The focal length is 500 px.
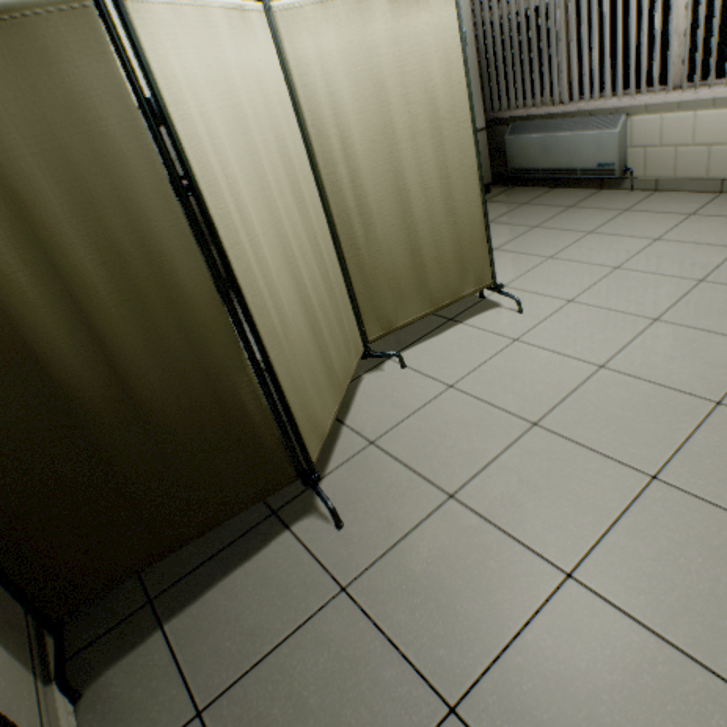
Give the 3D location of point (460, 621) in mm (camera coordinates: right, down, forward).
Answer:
(287, 745, 1453)

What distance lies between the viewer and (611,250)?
3.28 metres

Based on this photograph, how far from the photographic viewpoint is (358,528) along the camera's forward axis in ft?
6.07

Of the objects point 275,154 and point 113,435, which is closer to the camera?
point 113,435

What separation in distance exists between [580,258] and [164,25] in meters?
2.80

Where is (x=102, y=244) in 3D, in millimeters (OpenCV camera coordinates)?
(-680, -316, 1376)

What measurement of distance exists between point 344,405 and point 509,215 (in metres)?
2.81

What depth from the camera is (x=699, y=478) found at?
5.31 feet

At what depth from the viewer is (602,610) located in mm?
1360

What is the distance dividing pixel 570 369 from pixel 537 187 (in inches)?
130

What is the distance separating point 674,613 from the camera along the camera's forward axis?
51.1 inches

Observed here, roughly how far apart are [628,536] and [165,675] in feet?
4.84

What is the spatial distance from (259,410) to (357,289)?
3.35ft

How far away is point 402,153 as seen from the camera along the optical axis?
7.83 feet

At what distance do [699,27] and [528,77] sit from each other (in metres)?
1.49

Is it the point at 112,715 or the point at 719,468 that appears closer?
the point at 112,715

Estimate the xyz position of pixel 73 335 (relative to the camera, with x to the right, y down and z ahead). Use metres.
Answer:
(-0.78, -0.08, 1.42)

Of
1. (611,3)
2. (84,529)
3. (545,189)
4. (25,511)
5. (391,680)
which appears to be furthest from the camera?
(545,189)

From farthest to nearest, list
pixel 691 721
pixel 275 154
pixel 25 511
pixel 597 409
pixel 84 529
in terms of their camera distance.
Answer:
pixel 597 409 → pixel 275 154 → pixel 84 529 → pixel 25 511 → pixel 691 721

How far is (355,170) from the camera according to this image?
2.31m

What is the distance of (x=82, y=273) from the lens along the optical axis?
1.37 m

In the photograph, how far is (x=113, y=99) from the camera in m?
1.27

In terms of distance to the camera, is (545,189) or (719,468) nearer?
(719,468)
